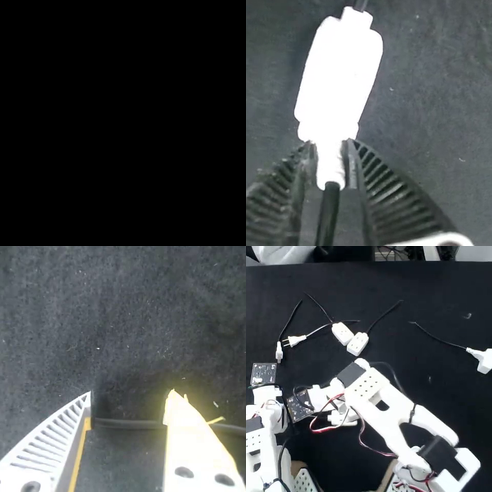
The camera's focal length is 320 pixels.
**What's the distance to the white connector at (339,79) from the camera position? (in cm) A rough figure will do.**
14

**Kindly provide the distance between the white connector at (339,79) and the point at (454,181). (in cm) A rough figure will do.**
10

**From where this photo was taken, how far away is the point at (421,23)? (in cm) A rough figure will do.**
15

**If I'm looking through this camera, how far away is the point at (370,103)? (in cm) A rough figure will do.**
17

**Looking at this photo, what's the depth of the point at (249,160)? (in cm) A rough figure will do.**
18

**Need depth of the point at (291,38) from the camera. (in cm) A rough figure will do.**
15

